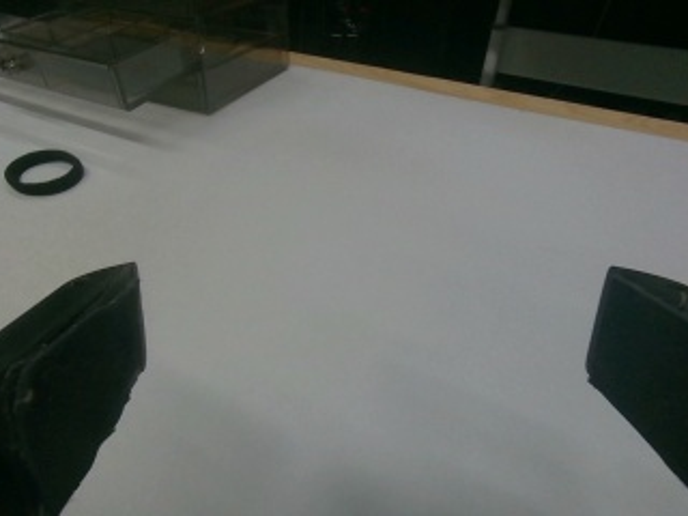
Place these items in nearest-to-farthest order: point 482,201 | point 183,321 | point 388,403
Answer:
point 388,403
point 183,321
point 482,201

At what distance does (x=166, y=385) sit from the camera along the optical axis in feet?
0.588

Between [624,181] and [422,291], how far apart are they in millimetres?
180

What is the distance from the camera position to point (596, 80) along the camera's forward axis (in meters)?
1.642

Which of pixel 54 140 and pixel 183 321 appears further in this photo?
pixel 54 140

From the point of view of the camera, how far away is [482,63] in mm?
1683

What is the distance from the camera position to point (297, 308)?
0.700 ft

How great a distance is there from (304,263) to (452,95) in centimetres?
26.3

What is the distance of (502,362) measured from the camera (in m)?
0.197

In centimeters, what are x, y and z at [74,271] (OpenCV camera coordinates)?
(-13.4, 0.7, 22.4)

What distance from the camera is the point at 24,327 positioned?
0.061 meters

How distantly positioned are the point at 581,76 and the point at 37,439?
1.918m

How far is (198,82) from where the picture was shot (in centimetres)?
34.8

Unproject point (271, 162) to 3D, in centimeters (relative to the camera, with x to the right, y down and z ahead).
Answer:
(-4.9, -6.5, 31.5)

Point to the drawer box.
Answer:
(121, 50)

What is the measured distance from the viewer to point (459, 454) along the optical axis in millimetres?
165

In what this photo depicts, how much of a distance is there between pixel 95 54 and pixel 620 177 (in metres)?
0.396

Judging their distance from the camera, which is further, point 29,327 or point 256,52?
point 256,52
